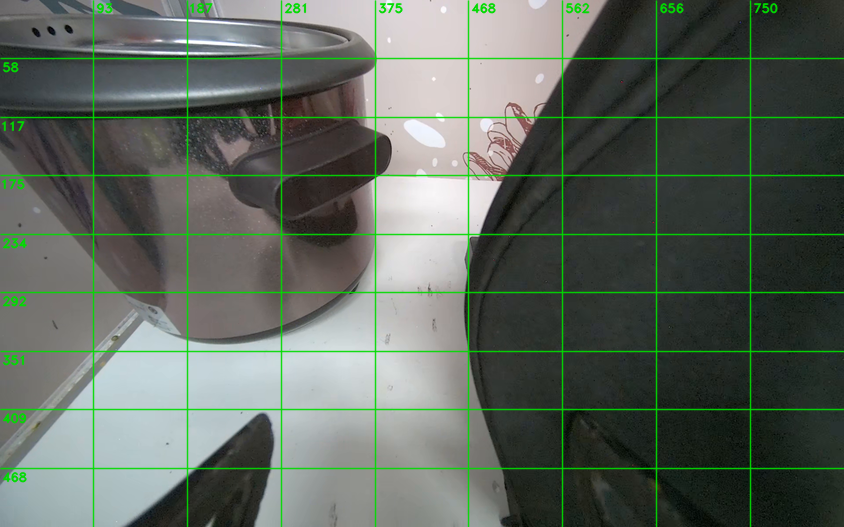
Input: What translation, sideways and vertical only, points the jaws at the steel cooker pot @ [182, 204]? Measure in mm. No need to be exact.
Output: left by 108, up by 47
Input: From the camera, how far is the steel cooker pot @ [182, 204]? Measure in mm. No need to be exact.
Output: 135
